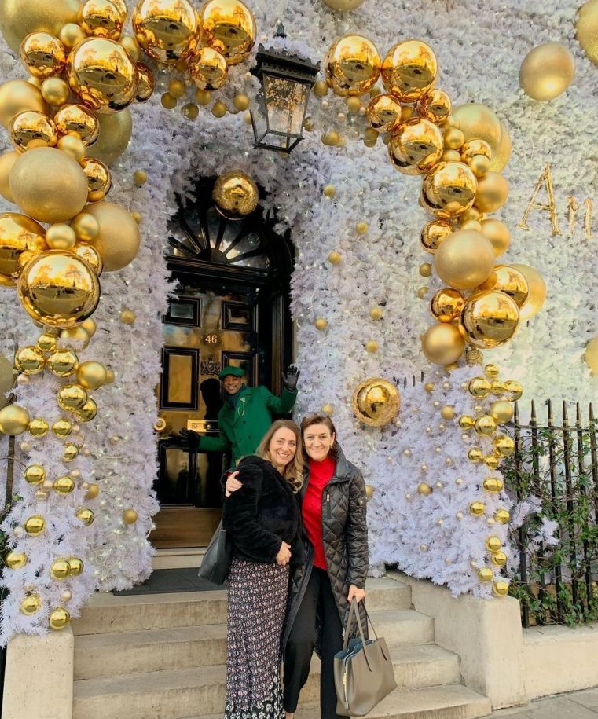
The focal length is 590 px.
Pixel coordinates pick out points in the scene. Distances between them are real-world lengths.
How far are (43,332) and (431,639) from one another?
371 cm

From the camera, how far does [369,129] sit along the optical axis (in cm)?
450

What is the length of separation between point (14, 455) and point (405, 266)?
13.7ft

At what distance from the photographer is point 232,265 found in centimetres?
645

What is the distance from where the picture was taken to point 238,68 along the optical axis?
4164 millimetres

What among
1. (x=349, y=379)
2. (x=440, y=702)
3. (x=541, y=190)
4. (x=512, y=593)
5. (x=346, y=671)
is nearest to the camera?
(x=346, y=671)

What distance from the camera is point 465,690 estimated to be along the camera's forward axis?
14.0 ft

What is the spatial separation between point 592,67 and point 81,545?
26.1 ft

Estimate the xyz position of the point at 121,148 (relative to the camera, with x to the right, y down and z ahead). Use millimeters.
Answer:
(-1307, -1555, 4329)

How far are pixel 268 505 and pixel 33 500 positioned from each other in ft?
4.62

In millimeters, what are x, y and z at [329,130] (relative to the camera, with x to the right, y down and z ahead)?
(240, -1796, 4616)

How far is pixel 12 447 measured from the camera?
3.64m

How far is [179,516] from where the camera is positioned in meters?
5.86

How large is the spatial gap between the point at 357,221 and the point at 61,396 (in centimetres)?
357

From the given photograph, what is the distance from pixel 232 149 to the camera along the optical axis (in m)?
5.71

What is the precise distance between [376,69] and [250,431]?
3.11m

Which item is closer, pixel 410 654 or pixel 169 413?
pixel 410 654

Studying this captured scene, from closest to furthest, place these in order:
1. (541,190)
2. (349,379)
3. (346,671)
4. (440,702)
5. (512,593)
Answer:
(346,671)
(440,702)
(512,593)
(349,379)
(541,190)

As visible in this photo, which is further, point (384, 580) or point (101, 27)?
point (384, 580)

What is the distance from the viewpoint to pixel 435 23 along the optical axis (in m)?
6.67

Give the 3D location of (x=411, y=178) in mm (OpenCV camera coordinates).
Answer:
(1189, -1913, 6251)

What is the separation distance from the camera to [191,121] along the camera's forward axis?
213 inches
